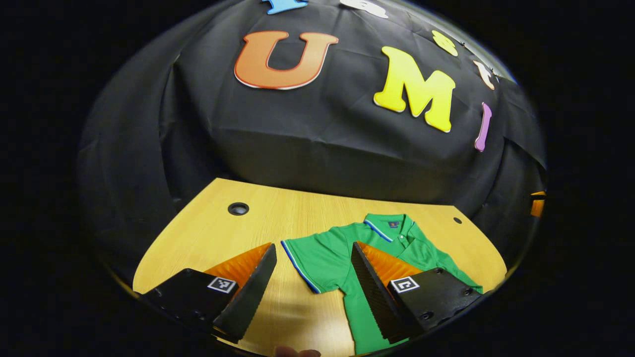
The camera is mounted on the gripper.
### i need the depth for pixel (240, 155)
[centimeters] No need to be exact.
approx. 44 centimeters

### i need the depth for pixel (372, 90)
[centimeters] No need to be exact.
approx. 37 centimeters

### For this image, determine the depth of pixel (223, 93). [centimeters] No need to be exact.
approx. 35 centimeters

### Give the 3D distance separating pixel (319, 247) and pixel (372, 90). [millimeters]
approx. 486 millimeters

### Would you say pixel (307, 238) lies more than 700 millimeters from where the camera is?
no

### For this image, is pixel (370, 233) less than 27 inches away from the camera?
yes

